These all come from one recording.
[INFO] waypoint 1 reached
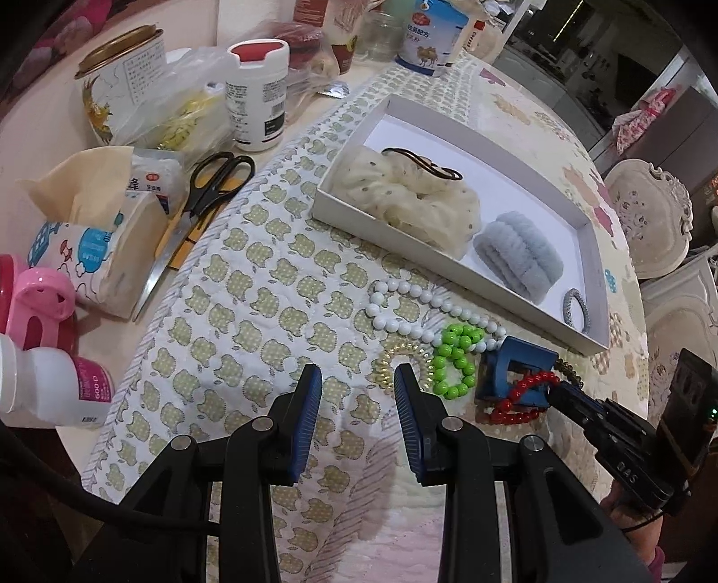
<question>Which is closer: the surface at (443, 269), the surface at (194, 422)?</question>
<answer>The surface at (194, 422)</answer>
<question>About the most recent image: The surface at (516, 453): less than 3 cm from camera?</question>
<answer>No</answer>
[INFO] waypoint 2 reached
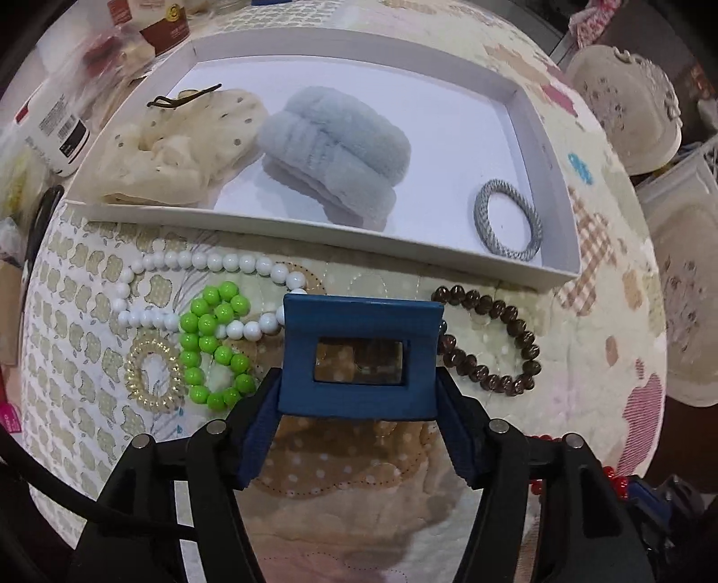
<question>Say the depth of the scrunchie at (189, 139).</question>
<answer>Around 11.0 cm</answer>
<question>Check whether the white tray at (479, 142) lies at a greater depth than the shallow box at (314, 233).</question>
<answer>Yes</answer>
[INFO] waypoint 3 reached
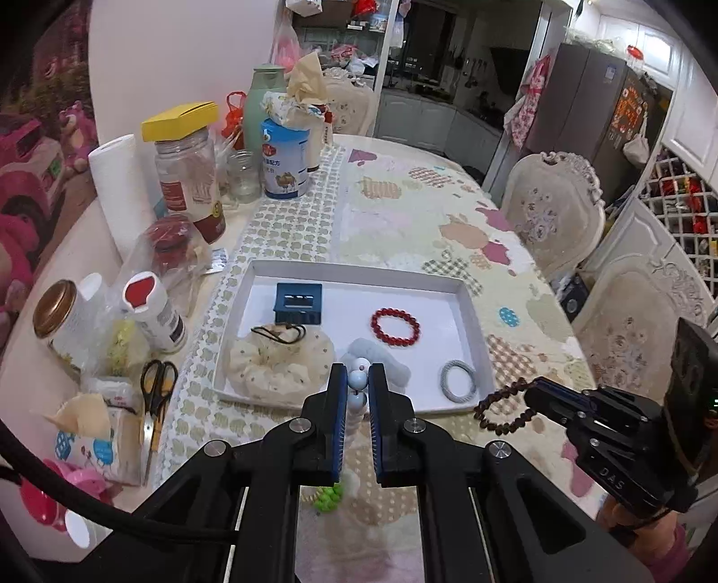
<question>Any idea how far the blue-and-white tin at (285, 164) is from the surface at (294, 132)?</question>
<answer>Around 7.2 cm</answer>
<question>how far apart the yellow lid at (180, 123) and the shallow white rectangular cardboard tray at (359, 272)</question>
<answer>Around 34.9 cm</answer>
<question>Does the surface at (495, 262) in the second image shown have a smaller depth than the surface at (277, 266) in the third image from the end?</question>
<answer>Yes</answer>
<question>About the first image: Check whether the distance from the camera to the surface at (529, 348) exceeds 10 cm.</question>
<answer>Yes</answer>
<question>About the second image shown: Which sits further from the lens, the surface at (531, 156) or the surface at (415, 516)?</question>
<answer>The surface at (531, 156)</answer>
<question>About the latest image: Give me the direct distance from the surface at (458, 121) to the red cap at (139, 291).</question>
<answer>Around 344.0 cm</answer>
